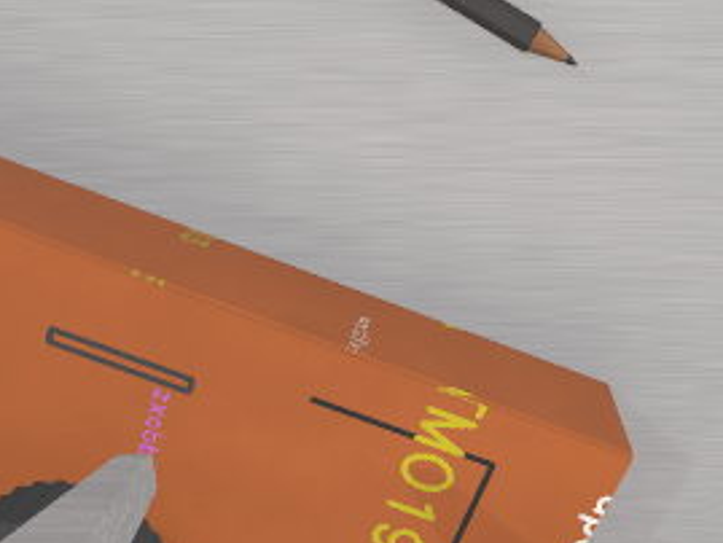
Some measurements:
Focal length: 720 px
Could you estimate how far the book at pixel <87, 334> is from the camera in millimeters? Number only.
174
Tell me the distance from the viewpoint to point <369, 213>. I need it in millimeters. Number only.
191
Which one is closer up, point <544, 44> or point <286, 157>?
point <544, 44>
Compute the norm of the vector from point <286, 157> to the book at pixel <87, 334>. I need it in millimeters. Number only.
64
Please determine how far apart point <544, 44> and point <549, 313> are. I need it in millimeters. Number only.
71
What depth would a depth sensor at the camera report for point <549, 313> in millimeters? Number only.
192
Point <385, 33> — depth in millimeters? Number only.
175
Can you estimate how far point <385, 33> is from point <369, 213> in millimeters? Number only.
46
